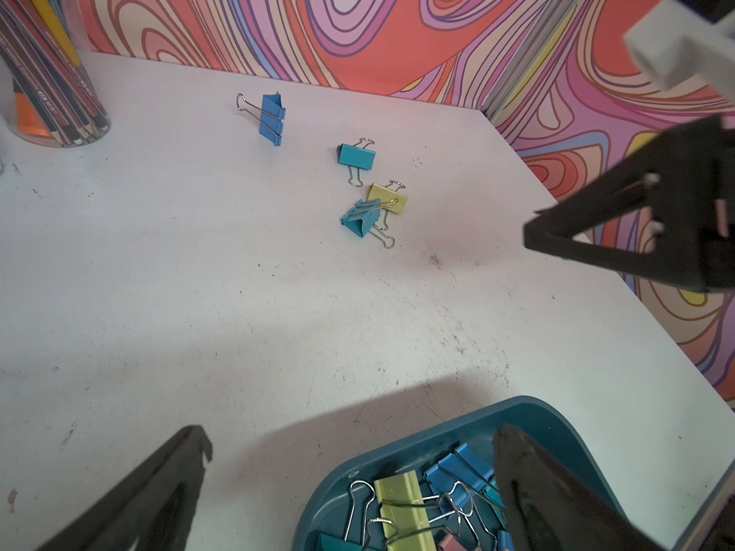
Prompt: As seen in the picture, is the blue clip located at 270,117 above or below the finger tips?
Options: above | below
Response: above

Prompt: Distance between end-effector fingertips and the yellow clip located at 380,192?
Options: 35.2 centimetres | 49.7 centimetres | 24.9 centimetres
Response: 35.2 centimetres

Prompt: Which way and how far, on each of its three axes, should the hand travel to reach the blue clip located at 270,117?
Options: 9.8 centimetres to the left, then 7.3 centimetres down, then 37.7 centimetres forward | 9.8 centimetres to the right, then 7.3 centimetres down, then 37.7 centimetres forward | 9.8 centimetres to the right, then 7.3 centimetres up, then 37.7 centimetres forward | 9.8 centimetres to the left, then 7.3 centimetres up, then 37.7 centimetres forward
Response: 9.8 centimetres to the left, then 7.3 centimetres up, then 37.7 centimetres forward

